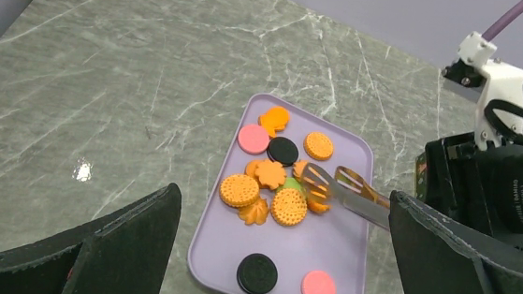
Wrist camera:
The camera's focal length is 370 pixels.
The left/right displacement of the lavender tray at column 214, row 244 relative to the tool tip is 0.091 metres left.
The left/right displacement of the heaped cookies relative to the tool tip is 0.031 metres left.
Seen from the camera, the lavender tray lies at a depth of 0.420 metres.
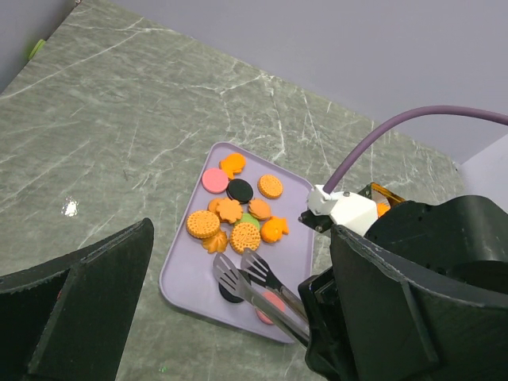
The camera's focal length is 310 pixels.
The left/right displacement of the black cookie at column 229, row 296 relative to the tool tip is 0.026 metres left.
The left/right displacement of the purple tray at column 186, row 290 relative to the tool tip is 0.082 metres left.
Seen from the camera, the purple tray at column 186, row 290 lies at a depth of 0.408 metres.
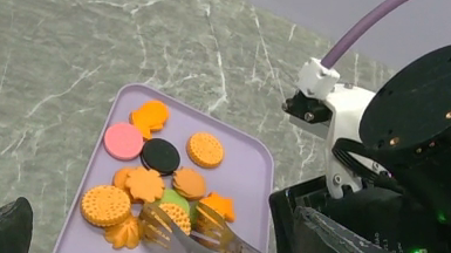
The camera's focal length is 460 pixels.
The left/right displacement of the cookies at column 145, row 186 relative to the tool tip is 0.031 metres left.
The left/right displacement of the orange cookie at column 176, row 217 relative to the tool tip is 0.001 metres right.
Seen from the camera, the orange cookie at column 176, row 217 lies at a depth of 0.475 metres.
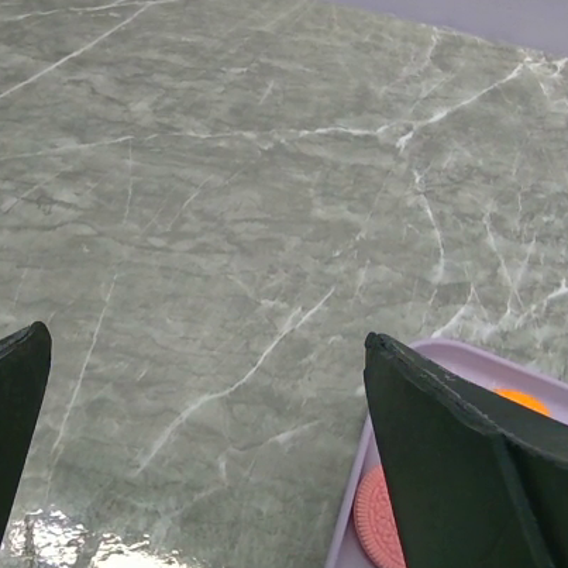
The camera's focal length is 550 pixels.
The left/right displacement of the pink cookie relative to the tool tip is 0.062 metres right.
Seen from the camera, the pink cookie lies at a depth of 0.204 metres.
